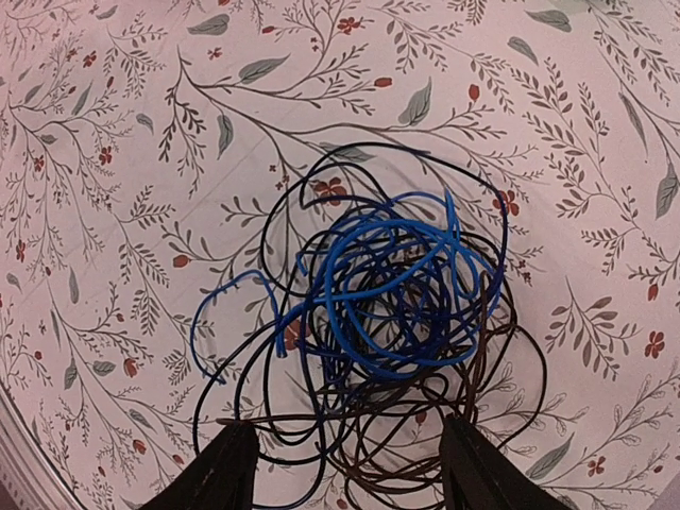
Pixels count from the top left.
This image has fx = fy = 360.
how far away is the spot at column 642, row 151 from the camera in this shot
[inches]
Around 6 inches.
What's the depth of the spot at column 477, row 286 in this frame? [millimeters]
166 millimeters or so.
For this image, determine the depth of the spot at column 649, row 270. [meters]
0.15 meters, roughly.
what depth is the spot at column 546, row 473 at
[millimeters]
156 millimeters, roughly.
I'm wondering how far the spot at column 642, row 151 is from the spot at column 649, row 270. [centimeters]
About 7 centimeters, straight-line.
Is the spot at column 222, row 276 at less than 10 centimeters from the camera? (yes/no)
No.
